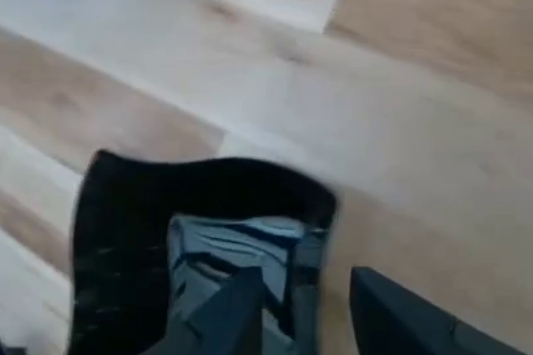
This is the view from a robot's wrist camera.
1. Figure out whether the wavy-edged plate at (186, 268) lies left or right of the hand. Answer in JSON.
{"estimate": "left"}
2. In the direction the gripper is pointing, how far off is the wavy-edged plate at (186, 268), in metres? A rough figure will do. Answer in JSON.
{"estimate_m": 0.04}
